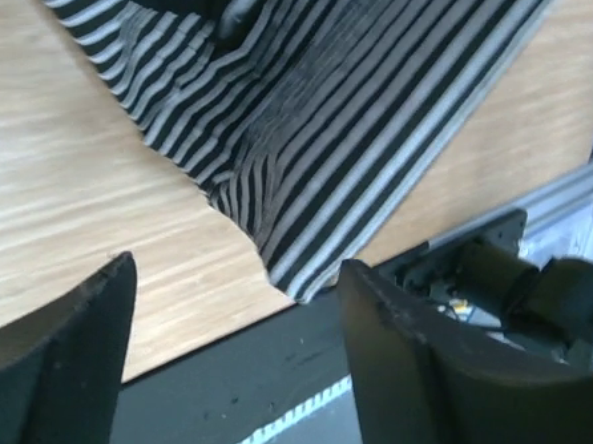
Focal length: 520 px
left shift needed to align gripper with the striped cloth @ (306, 103)?

No

what's the forward distance to the striped cloth @ (306, 103) from the fingertips along the gripper's axis

9.3 cm

